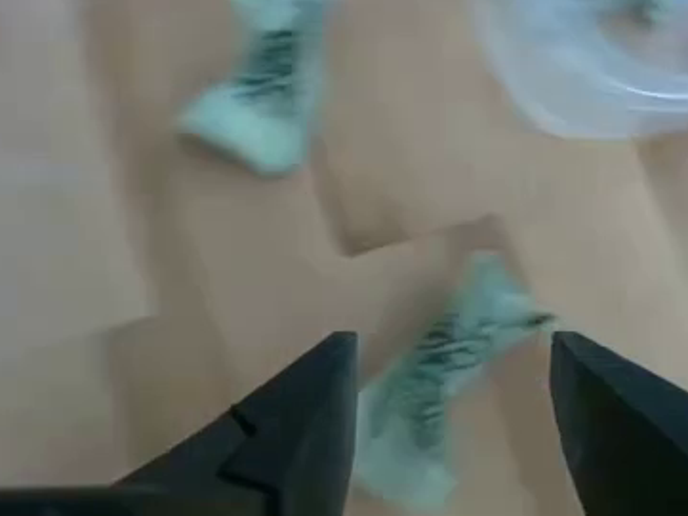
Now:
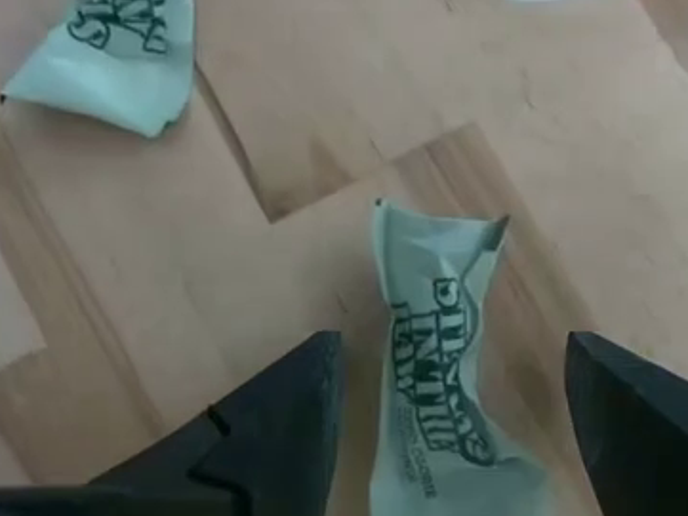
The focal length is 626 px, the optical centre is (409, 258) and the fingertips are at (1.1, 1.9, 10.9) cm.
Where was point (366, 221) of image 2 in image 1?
[414, 271]
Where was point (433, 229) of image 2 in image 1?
[469, 287]
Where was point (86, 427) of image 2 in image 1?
[177, 385]
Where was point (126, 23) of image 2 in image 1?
[271, 92]
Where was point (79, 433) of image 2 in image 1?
[170, 388]
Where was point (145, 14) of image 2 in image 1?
[286, 88]
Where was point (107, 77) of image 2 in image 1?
[247, 127]
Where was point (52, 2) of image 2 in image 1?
[217, 65]
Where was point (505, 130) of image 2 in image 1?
[528, 224]
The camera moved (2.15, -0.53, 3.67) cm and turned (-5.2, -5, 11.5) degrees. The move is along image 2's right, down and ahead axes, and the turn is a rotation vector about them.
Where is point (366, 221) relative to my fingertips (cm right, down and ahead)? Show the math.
Match in image 1: (414, 271)
Lens distortion: small
Without the rotation = (414, 271) rotated by (5.2, 5, -11.5) degrees = (465, 208)
Shift in x = 465 - 366 = 99 px
Pixels from centre = 465 - 409 = 56 px
Depth = (focal length * move right - pixels from centre * move ahead) / shift = (626 * 2.15 - 56 * 3.67) / 99 = (1345.9 - 205.52) / 99 = 1140.38 / 99 = 11.5 cm
Right of the camera = (x - centre x) * depth / focal length = (366 - 409) * 11.5 / 626 = -0.8 cm
Down from the camera = (y - centre y) * depth / focal length = (221 - 258) * 11.5 / 626 = -0.7 cm
From the fingertips = (right, down, depth) - fingertips = (-0.8, -0.7, 11.5) - (1.1, 1.9, 10.9) = (-1.9, -2.6, 0.6) cm
Between the fingers? no
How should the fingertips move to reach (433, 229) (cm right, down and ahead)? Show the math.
Match in image 1: (469, 287)
Lens distortion: small
Without the rotation = (469, 287) rotated by (5.2, 5, -11.5) degrees = (523, 212)
Shift in x = 523 - 433 = 90 px
Pixels from centre = 523 - 409 = 114 px
Depth = (focal length * move right - pixels from centre * move ahead) / shift = (626 * 2.15 - 114 * 3.67) / 90 = (1345.9 - 418.38) / 90 = 927.52 / 90 = 10.3 cm
Right of the camera = (x - centre x) * depth / focal length = (433 - 409) * 10.3 / 626 = 0.4 cm
Down from the camera = (y - centre y) * depth / focal length = (229 - 258) * 10.3 / 626 = -0.5 cm
From the fingertips = (right, down, depth) - fingertips = (0.4, -0.5, 10.3) - (1.1, 1.9, 10.9) = (-0.7, -2.4, -0.6) cm
Between the fingers? no
